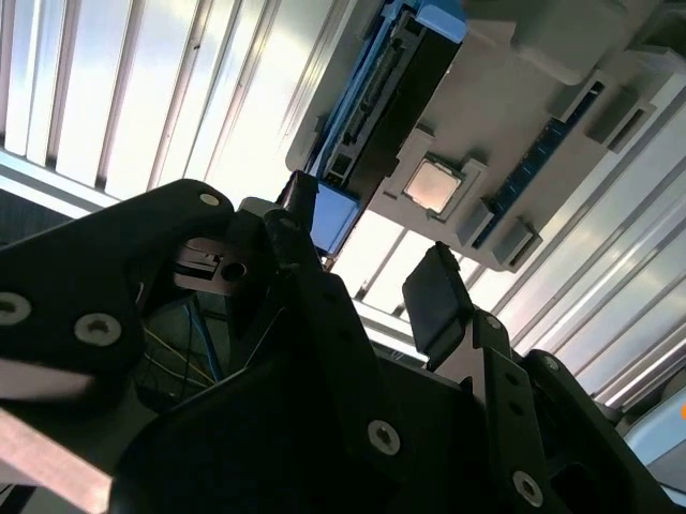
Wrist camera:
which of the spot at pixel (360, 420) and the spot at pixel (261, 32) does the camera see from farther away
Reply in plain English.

The spot at pixel (261, 32) lies farther out.

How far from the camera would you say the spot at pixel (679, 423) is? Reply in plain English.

It's roughly 0.402 m from the lens.

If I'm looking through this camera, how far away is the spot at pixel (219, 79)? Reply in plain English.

Its depth is about 0.301 m.

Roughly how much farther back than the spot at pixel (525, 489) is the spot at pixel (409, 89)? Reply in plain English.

About 0.082 m.

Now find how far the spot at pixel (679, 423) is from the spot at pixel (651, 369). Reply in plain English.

Roughly 0.051 m in a straight line.

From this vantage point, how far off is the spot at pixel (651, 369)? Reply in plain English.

Maybe 0.425 m.

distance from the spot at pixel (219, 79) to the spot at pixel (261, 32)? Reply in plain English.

Around 0.045 m.

